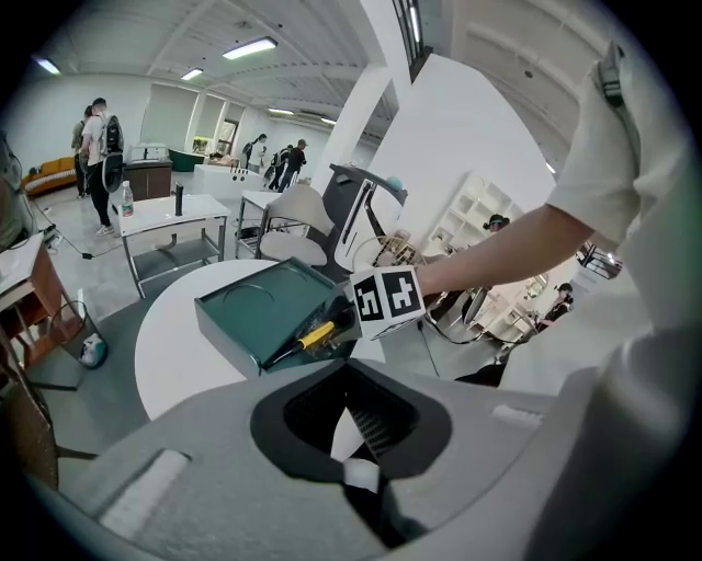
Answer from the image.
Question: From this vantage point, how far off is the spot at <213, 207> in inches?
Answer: about 37.0 inches

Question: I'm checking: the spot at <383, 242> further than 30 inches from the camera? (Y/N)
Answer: Y

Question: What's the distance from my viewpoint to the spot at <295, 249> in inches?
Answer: about 41.5 inches

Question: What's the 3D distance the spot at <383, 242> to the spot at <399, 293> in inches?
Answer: about 53.6 inches

